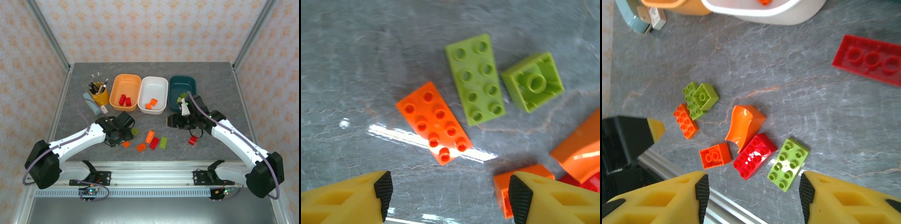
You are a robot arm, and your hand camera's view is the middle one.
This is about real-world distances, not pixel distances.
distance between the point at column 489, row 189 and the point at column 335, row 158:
0.140 m
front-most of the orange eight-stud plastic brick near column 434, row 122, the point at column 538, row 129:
the orange eight-stud plastic brick near column 434, row 122
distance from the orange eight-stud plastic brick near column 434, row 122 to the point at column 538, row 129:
0.096 m
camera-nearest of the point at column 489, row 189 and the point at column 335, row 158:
the point at column 335, row 158
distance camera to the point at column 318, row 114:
0.137 m
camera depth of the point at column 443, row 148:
0.146 m
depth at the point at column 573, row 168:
0.166 m
